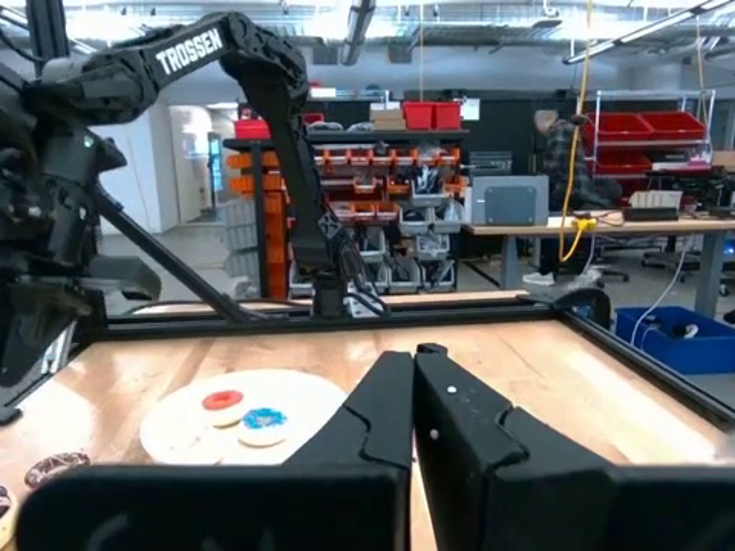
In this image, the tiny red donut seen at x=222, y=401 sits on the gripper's left.
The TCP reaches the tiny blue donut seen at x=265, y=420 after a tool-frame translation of 10.3cm left, 23.8cm down and 29.8cm forward.
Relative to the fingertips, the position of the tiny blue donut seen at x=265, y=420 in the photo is lower.
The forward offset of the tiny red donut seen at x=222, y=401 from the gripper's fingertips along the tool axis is 33.1cm.
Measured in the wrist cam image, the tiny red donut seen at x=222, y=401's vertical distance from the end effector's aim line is 24.0cm down.
